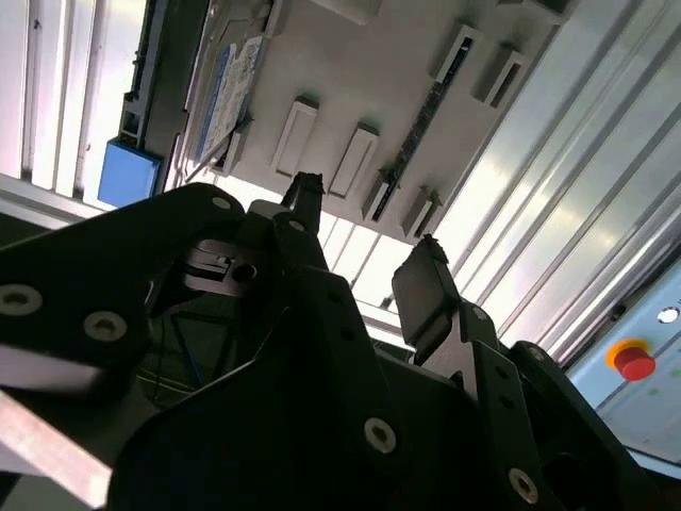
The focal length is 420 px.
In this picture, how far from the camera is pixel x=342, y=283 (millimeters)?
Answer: approximately 93 millimeters
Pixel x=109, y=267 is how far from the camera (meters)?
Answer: approximately 0.07 meters
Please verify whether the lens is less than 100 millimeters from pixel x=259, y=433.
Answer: yes
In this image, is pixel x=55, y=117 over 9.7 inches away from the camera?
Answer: yes
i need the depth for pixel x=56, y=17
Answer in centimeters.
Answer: approximately 28 centimeters
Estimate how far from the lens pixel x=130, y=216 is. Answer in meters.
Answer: approximately 0.08 meters
